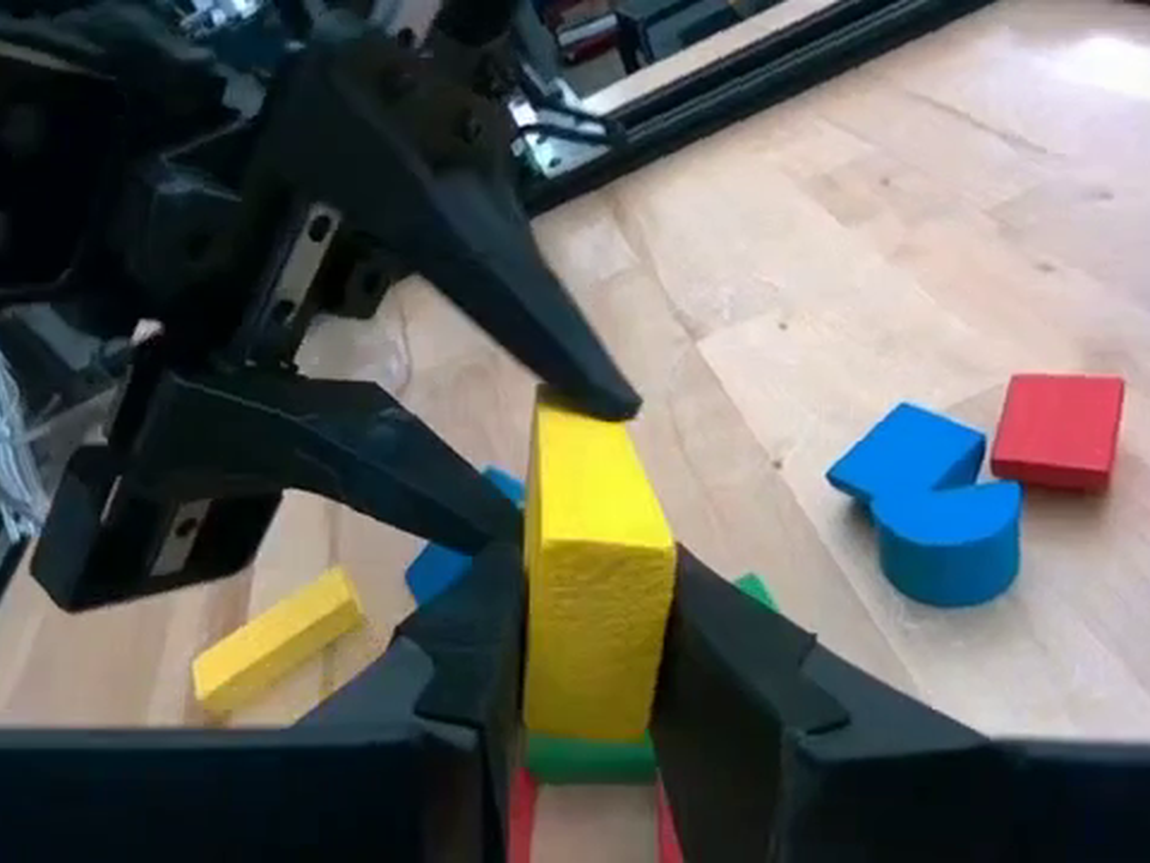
Compared with the yellow block at pixel (315, 614), does the cyan block at pixel (918, 454) have more room between it and the photo's top edge?
no
Viewed upside down, would the yellow block at pixel (315, 614) look lower in the photo than the cyan block at pixel (918, 454)?
no
Switching this landscape shot to portrait by rotating it 90 degrees to the left, is the cyan block at pixel (918, 454) above or below the yellow block at pixel (315, 614)?
above
If the photo is flipped horizontally, on which side of the yellow block at pixel (315, 614) would the cyan block at pixel (918, 454) appear: left or right?
left
